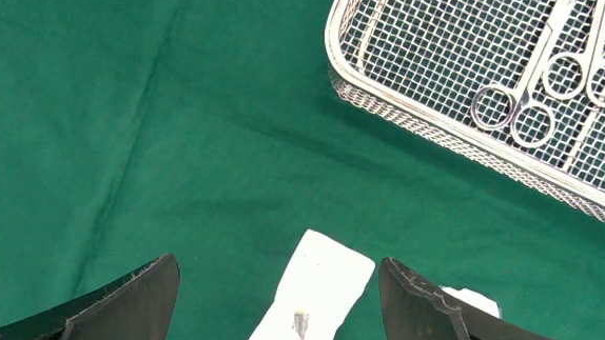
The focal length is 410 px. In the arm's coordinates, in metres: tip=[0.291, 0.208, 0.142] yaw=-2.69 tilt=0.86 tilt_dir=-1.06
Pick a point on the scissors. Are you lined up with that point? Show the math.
Scissors: pixel (590, 61)
Going straight down, the gripper lands at: (297, 240)
Gap right in the picture ≈ 0.179 m
Gap up in the picture ≈ 0.113 m
Picture right, in the arm's axes = (cos(yaw), sin(yaw)) = (cos(-2.69), sin(-2.69)) = (-0.900, -0.436)
Picture up, in the arm's axes = (-sin(yaw), cos(yaw)) = (0.436, -0.900)
Move = gap right * picture right + gap up * picture up = 0.179 * (-0.900, -0.436) + 0.113 * (0.436, -0.900) = (-0.112, -0.180) m
New position = tip + move = (0.291, 0.208) + (-0.112, -0.180) = (0.179, 0.028) m
Length of the move = sqrt((-0.112)^2 + (-0.180)^2) = 0.212 m
Lined up (within 0.02 m)? 0.212 >= 0.02, so no
